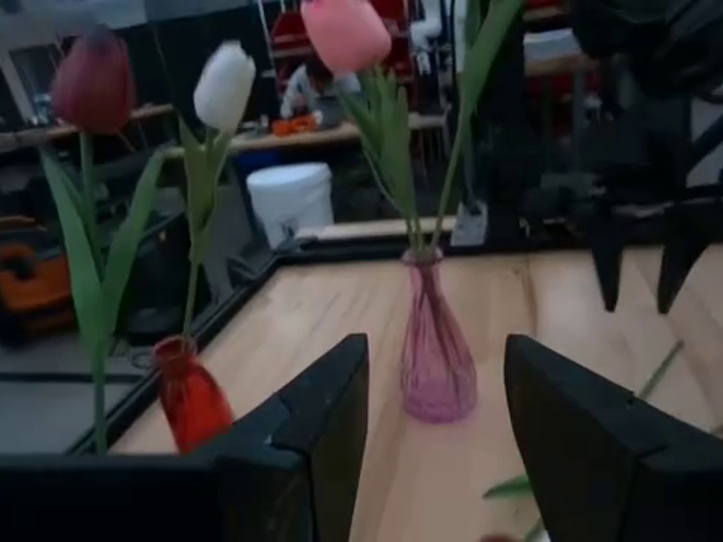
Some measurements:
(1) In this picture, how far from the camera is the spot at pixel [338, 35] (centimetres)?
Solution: Looks like 27.7 cm.
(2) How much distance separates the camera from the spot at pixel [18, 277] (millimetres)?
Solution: Around 2558 mm.
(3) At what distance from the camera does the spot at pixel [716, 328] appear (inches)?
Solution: That's 18.0 in.
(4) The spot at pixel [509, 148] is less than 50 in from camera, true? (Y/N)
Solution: Y
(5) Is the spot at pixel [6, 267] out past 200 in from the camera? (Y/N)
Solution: N
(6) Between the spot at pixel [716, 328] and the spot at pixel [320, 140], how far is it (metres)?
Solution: 2.563 m
